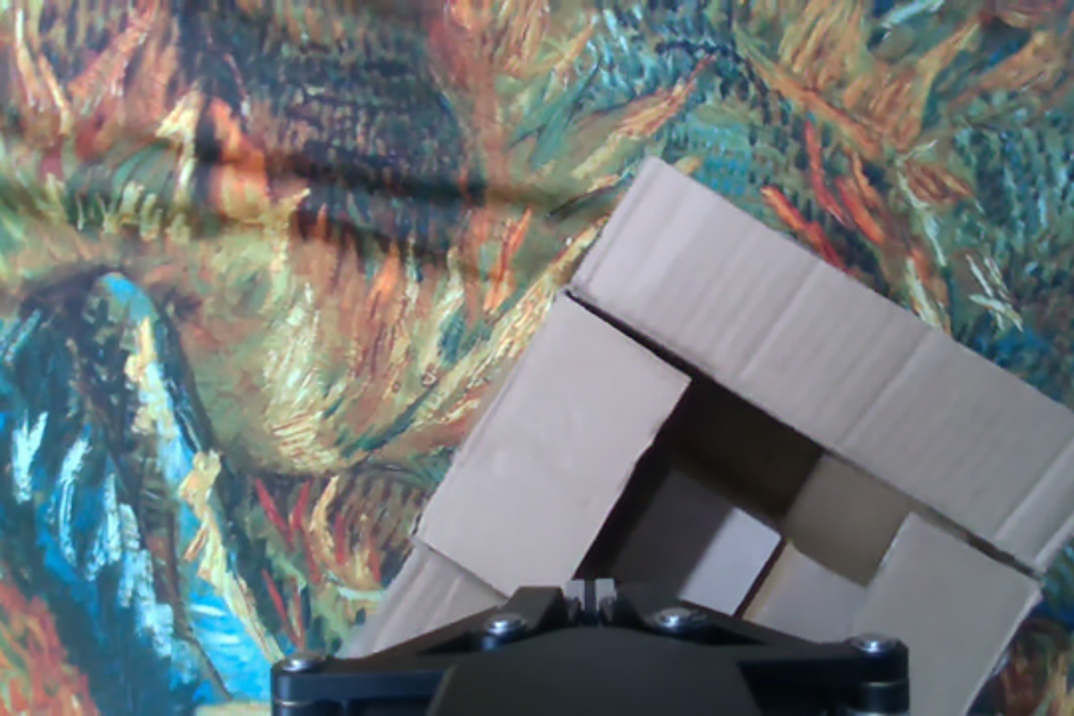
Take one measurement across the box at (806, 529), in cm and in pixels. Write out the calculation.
Physical size ≈ 20.4 cm
Endpoints: (523, 357), (1000, 648)
Size in the image = √((1000 - 523)² + (648 - 357)²) = 559 px
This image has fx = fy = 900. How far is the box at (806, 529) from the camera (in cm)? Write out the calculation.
Depth = focal length × physical size / size in the image = 900 × 20.4 / 559 = 32.8 cm
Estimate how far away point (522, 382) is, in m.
0.32
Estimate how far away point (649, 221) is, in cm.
31.1
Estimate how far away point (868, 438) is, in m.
0.32
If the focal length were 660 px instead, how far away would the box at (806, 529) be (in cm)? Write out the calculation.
Depth = focal length × physical size / size in the image = 660 × 20.4 / 559 = 24.1 cm
